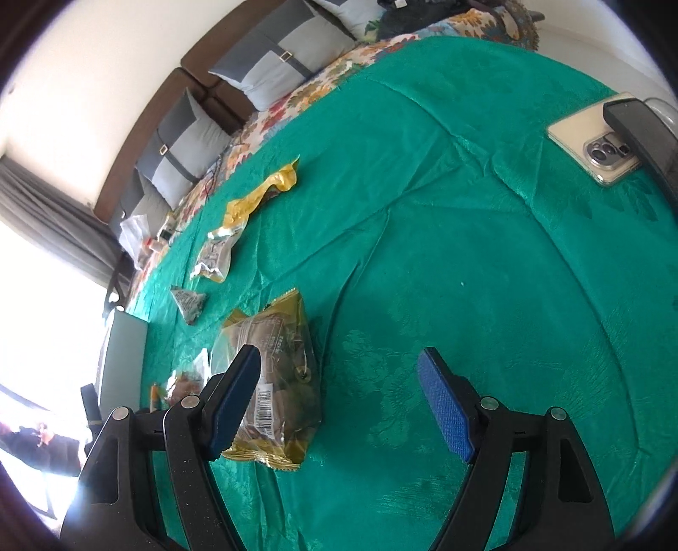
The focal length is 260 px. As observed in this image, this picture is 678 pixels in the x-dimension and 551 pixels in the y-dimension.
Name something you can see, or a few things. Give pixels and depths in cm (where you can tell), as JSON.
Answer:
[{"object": "phone", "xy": [593, 142]}, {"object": "gold bag", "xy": [276, 382], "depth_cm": 14.5}]

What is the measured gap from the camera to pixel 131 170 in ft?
3.789

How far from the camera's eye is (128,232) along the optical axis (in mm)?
1249

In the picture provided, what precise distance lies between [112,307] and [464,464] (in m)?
2.040

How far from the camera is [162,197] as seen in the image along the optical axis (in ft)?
4.191

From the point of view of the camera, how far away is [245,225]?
327 mm

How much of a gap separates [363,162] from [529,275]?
0.200m

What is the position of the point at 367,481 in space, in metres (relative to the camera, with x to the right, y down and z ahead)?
(0.020, 0.125, 0.127)

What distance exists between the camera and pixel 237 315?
0.705ft

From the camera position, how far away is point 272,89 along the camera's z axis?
0.906 m

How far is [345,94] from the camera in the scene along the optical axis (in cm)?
38.0

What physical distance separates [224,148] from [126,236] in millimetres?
902

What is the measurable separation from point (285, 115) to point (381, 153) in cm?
72.5

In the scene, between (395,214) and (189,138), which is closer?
(395,214)

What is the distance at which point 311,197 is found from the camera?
287 mm

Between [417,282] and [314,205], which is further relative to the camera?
[314,205]

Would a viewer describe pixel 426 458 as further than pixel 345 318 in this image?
No

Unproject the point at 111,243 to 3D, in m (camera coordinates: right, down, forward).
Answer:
(-1.783, -0.298, 1.496)
